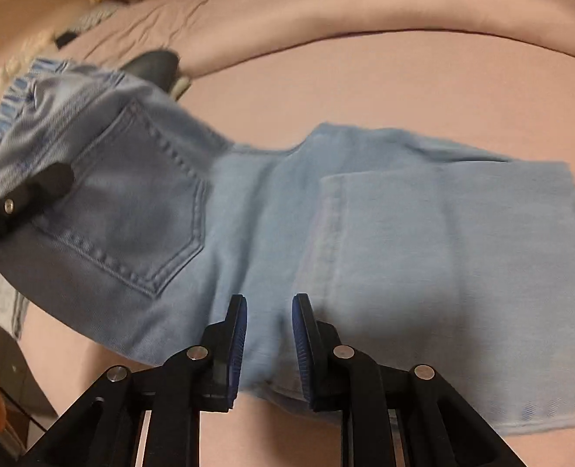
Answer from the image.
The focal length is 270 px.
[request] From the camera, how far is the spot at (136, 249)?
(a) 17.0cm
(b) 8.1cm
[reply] (a) 17.0cm
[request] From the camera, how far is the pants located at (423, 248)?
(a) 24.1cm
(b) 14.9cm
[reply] (b) 14.9cm
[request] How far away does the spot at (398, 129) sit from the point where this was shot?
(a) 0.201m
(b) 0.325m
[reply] (a) 0.201m
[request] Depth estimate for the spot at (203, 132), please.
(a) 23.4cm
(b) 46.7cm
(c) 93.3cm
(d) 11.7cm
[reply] (a) 23.4cm
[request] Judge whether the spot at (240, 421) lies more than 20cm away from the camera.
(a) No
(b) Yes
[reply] (a) No
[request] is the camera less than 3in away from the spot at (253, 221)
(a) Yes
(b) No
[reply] (b) No
